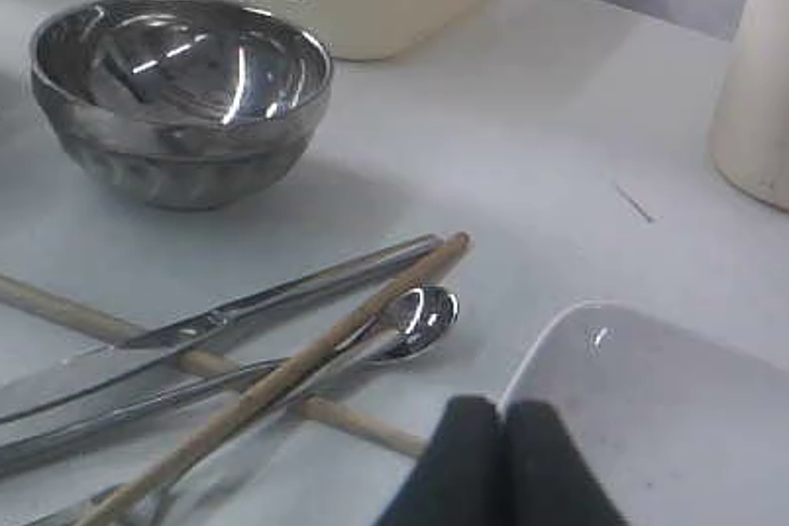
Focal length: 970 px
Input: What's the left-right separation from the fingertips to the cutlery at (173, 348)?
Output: 11.8 centimeters left
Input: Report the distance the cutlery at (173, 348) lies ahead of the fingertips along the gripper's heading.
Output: ~21.4 centimeters
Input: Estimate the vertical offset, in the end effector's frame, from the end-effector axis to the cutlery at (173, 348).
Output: 10.1 centimeters down
